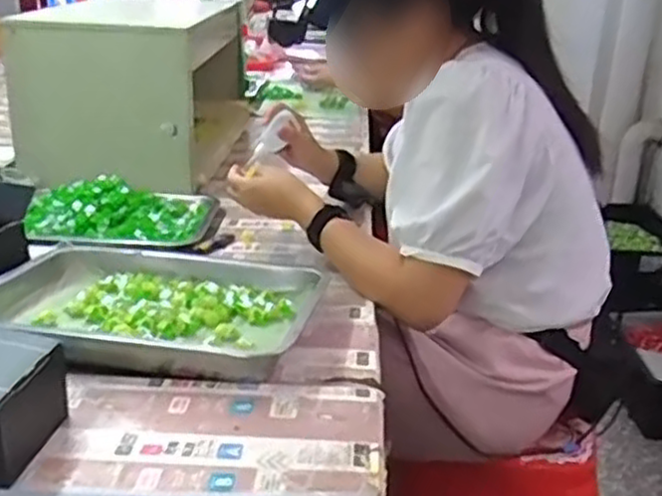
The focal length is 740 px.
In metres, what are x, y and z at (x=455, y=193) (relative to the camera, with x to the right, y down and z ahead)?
(0.139, -0.061, 0.821)

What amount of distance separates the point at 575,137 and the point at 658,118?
1.271 m

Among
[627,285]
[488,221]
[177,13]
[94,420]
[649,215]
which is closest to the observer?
[94,420]

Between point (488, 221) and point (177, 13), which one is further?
point (177, 13)

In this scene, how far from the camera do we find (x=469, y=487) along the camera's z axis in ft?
3.358

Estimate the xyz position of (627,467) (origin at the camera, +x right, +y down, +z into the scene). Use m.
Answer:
(0.662, 0.490, 1.645)

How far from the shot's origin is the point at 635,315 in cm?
193.1

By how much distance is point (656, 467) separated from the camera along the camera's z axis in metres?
1.657

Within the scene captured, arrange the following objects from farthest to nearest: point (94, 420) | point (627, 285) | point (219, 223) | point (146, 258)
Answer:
point (627, 285), point (219, 223), point (146, 258), point (94, 420)

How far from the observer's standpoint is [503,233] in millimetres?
858

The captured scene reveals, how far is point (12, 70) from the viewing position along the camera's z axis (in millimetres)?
1149

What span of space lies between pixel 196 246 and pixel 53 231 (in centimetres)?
19.5

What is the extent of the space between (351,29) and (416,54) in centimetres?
9.1

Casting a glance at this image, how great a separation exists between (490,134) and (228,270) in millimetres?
359

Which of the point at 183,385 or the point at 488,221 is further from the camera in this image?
the point at 488,221

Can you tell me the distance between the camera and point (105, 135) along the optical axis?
117.7cm

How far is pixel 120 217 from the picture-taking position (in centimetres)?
106.4

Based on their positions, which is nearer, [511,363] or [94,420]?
[94,420]

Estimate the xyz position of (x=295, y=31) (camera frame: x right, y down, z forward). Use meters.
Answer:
(-0.044, -0.265, 0.900)

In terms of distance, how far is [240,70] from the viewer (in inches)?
63.38

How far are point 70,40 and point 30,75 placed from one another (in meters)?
0.101

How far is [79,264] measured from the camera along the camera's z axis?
0.923 meters

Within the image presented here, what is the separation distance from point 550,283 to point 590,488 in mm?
320
